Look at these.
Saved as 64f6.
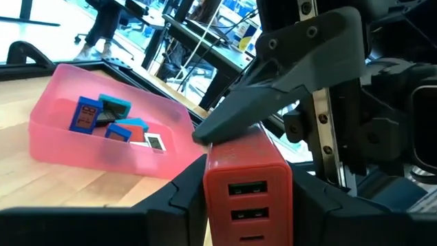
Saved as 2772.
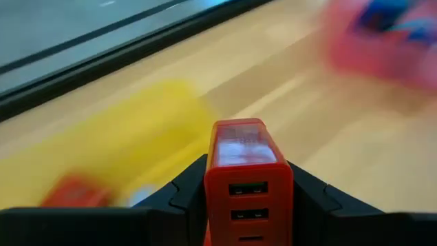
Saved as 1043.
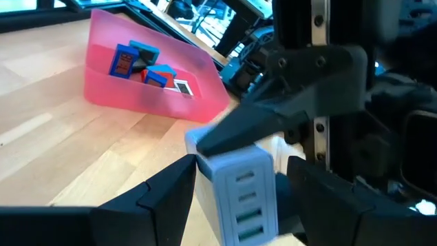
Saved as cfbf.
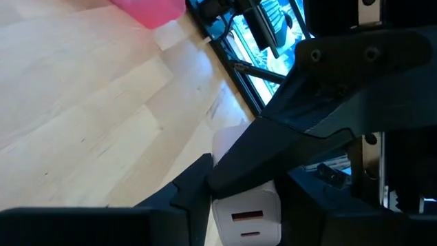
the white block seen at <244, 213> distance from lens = 8.4 cm
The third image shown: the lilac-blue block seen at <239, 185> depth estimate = 9.0 cm
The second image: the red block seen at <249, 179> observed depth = 6.6 cm
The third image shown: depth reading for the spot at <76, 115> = 32.0 cm
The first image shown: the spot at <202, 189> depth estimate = 7.6 cm
